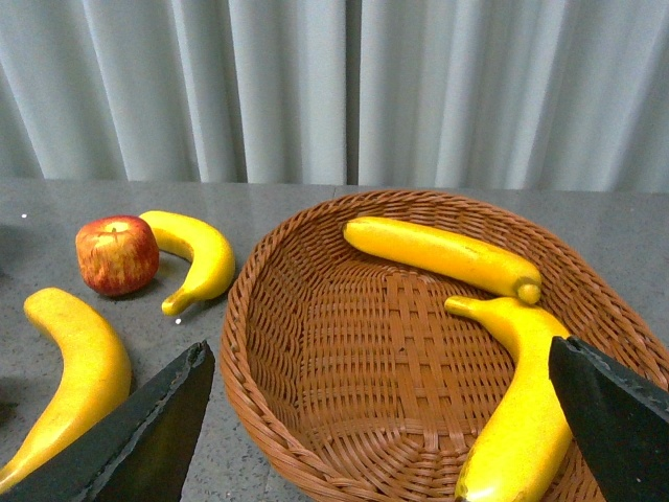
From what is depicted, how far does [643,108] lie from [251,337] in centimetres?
60.7

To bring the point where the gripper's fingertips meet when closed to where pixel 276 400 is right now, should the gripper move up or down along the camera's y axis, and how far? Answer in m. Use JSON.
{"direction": "down", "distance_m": 0.062}

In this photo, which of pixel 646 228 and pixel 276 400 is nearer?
pixel 276 400

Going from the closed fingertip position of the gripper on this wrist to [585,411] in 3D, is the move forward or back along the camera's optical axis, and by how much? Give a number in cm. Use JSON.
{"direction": "back", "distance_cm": 1.9}

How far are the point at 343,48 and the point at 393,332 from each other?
39.1 centimetres

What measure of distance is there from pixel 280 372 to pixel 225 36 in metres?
0.494

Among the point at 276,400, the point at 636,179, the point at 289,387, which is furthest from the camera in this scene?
the point at 636,179

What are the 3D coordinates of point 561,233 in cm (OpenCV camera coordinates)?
(26.9, -2.6, 49.0)

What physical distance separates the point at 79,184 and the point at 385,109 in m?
0.470

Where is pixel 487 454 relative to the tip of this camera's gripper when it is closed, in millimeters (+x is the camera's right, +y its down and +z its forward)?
(63, 69, 90)

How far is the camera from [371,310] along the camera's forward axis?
0.347 meters

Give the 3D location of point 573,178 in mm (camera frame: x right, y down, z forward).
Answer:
(363, -118, 629)

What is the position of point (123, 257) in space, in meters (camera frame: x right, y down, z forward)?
(-0.184, 0.001, 0.360)

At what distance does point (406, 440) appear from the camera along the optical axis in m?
0.243

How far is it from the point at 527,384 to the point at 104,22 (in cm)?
63.2

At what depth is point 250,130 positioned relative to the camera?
0.603 meters

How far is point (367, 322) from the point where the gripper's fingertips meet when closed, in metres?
0.235

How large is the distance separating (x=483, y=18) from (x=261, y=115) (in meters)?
0.315

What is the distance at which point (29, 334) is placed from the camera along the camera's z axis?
33.8 cm

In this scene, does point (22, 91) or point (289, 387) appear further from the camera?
point (22, 91)

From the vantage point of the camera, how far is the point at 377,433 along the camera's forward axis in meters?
0.247

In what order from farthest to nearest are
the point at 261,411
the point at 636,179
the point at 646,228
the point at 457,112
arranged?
the point at 636,179
the point at 457,112
the point at 646,228
the point at 261,411

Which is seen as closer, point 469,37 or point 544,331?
point 544,331

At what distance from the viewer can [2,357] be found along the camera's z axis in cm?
31.6

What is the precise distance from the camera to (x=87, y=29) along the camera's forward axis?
0.573 metres

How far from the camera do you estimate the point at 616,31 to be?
52.6 centimetres

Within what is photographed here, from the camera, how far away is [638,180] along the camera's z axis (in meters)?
0.615
